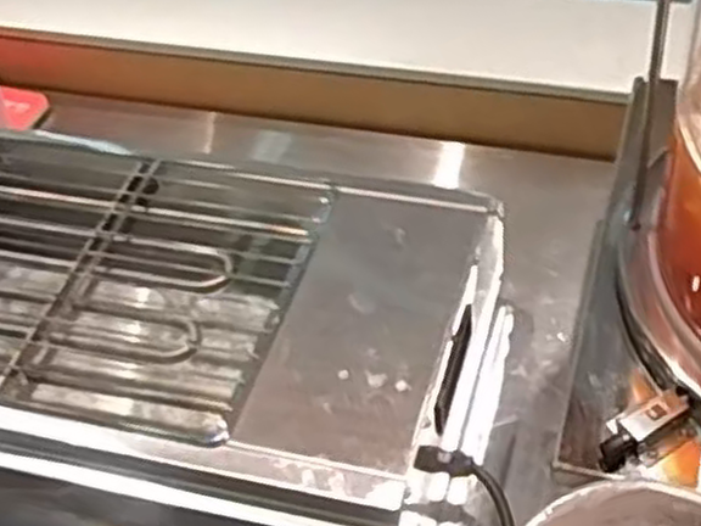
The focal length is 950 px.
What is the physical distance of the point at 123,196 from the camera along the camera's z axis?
75.1 centimetres

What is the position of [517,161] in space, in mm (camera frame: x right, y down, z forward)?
(173, -101, 963)

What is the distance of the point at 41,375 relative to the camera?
658 millimetres

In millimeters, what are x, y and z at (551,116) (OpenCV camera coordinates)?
(208, -147, 965)

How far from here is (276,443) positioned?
1.914ft

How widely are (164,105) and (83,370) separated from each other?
49.5 cm

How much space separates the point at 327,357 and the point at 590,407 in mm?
174

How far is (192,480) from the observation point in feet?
1.931

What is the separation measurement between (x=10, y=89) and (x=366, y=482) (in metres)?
0.698

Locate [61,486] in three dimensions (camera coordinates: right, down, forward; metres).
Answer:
(-0.179, 0.142, 0.609)

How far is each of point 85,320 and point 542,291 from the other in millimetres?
389

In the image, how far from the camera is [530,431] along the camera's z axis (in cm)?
73.7

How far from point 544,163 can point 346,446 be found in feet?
1.553

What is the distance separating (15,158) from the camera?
0.810 meters

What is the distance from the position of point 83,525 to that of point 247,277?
201 millimetres

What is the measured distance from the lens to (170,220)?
29.13 inches

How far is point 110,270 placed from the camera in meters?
0.708

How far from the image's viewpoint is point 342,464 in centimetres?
56.5
